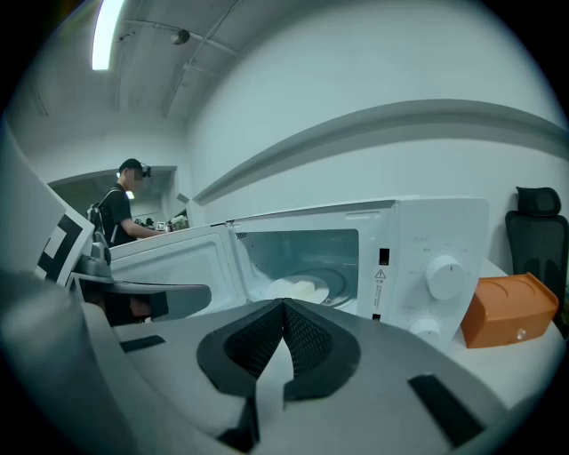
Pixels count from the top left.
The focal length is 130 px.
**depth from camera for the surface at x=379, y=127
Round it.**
0.59 m from the camera.

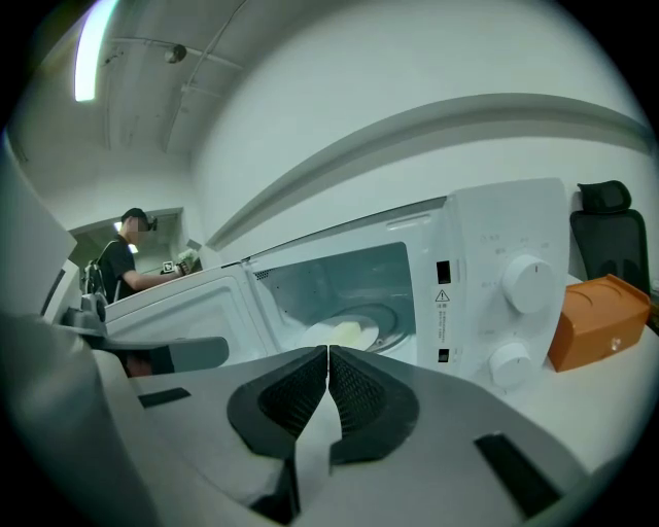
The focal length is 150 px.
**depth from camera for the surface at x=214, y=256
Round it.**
2.05 m from the camera.

